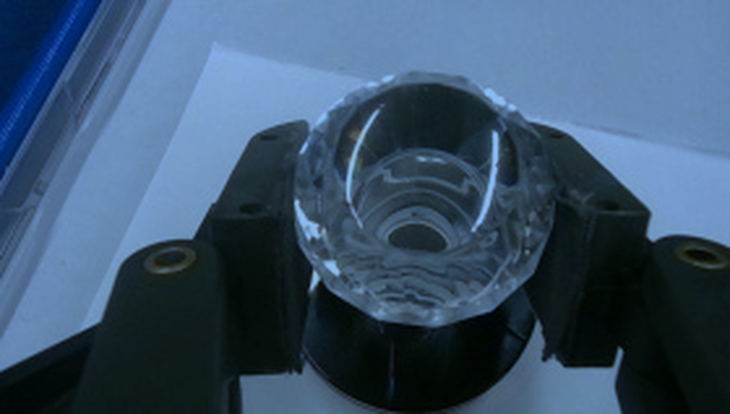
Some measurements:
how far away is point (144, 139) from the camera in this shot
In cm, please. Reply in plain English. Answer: About 14.9 cm from the camera.
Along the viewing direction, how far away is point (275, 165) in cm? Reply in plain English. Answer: Estimated at 9.6 cm.
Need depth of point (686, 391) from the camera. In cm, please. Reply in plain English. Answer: Roughly 6.3 cm.
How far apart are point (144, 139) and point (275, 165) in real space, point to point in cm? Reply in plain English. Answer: About 6.9 cm apart.
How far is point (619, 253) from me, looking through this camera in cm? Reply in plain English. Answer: Maybe 8.1 cm.
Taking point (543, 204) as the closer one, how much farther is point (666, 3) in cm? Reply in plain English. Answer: About 7.4 cm further away.
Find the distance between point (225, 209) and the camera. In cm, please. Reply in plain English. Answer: Roughly 8.2 cm from the viewpoint.
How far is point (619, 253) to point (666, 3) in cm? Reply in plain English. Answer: Roughly 11.9 cm in a straight line.
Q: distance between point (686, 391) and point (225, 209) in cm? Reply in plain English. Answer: Roughly 6.3 cm.
